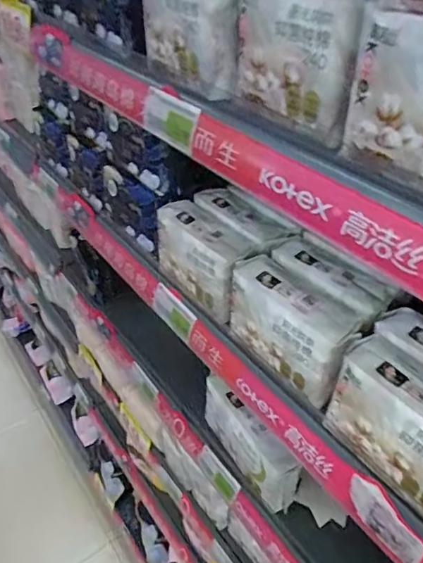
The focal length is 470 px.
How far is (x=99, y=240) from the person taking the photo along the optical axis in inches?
26.94

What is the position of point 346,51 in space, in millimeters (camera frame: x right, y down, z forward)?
(78, -134, 270)

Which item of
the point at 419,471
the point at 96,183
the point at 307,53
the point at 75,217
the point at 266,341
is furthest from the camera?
the point at 75,217

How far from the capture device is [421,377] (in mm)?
369

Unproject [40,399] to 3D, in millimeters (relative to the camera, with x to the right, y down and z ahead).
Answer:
(-599, 413, 1683)

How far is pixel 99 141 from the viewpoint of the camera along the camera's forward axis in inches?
24.78

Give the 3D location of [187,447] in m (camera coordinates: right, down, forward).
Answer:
(-0.036, 0.251, 0.728)

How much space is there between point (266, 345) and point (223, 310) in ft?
0.239

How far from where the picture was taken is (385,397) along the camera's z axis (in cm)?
35.9

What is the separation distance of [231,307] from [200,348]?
0.077m

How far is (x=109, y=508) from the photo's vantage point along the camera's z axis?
135.3 cm

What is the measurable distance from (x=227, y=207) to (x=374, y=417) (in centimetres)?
28.2

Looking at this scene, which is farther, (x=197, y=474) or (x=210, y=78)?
(x=197, y=474)

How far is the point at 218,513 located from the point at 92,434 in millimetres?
730

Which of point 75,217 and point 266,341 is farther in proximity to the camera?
point 75,217

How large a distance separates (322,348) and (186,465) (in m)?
0.475

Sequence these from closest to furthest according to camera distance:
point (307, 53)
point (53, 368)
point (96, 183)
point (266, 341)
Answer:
point (307, 53) → point (266, 341) → point (96, 183) → point (53, 368)

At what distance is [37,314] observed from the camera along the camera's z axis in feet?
4.654

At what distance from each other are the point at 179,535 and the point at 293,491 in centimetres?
53.8

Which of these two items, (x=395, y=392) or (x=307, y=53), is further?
(x=395, y=392)

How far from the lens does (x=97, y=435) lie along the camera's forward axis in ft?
4.697

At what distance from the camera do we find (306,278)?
459 mm

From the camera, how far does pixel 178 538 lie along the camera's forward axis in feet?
3.455
